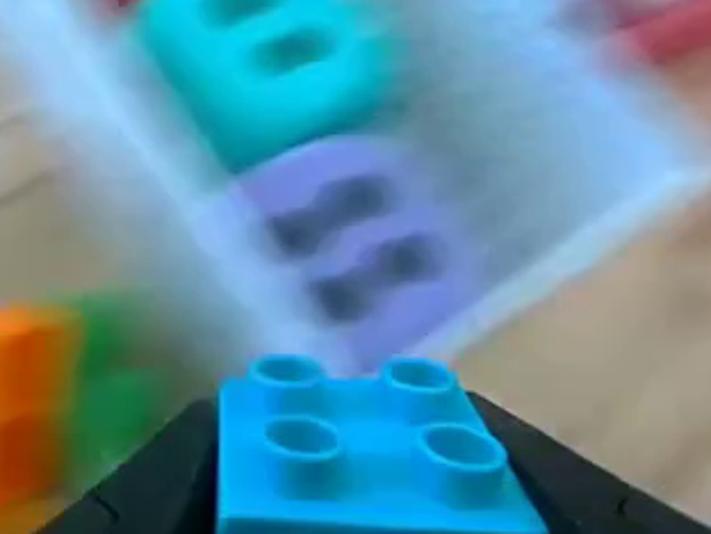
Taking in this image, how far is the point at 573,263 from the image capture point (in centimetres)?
21.9

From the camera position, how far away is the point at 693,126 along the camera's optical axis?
427mm

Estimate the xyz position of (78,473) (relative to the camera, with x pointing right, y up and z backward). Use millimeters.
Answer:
(-95, -70, -240)

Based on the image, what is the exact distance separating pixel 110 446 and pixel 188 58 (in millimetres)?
139

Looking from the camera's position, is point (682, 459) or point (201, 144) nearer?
point (201, 144)

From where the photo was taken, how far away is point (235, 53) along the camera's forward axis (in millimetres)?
261

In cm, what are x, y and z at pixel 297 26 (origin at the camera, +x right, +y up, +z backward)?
(-2.2, 8.7, -27.1)

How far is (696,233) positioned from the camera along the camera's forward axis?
0.40 metres

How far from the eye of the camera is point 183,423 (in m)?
0.09

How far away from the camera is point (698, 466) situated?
34.3 centimetres

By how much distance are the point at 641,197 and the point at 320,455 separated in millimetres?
190

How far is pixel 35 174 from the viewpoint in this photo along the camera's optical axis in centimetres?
31.3

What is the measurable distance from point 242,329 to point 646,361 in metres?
0.23

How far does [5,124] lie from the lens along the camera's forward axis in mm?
319

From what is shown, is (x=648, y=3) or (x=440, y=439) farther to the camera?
(x=648, y=3)

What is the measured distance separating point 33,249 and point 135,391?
0.09 metres

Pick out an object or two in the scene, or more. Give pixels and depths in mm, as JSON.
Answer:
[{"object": "blue brick", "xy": [368, 507], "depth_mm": 71}]

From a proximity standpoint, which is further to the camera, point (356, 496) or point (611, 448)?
point (611, 448)
